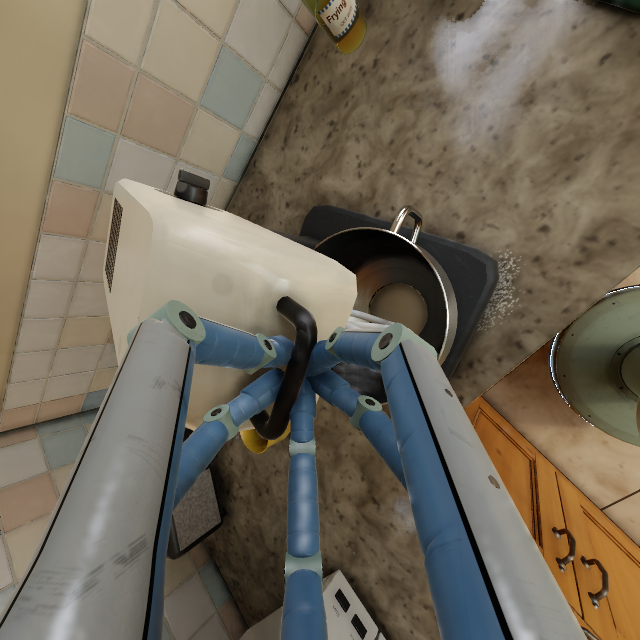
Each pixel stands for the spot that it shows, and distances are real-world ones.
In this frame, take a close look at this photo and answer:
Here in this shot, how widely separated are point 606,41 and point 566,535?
0.97 m

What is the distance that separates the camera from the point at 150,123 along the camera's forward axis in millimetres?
514

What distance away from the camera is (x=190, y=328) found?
0.266 feet

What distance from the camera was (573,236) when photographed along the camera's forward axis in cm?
38.5

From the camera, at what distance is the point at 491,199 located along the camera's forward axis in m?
0.43

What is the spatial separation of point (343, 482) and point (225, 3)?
2.713ft

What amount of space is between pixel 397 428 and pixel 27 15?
0.61 metres

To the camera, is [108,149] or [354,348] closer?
[354,348]

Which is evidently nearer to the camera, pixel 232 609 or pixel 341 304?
pixel 341 304

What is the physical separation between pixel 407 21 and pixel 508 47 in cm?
17.0

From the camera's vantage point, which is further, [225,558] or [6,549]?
[225,558]

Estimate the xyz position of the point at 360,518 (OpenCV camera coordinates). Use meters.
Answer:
(0.076, 0.372, 0.574)

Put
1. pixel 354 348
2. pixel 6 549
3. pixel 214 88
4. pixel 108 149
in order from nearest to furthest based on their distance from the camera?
pixel 354 348
pixel 108 149
pixel 214 88
pixel 6 549

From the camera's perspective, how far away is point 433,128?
1.536ft

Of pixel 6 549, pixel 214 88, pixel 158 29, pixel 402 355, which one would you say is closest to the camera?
pixel 402 355

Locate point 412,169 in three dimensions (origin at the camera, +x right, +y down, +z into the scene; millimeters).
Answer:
(147, -240, 489)

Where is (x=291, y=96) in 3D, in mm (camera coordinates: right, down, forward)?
(-57, -445, 610)

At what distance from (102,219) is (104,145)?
135 millimetres

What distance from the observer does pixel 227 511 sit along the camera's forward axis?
789 mm

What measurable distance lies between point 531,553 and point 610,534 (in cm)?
134.7

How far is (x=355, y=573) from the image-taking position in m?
0.59

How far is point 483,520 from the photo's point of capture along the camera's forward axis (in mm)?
40

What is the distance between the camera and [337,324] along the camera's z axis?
0.656 ft
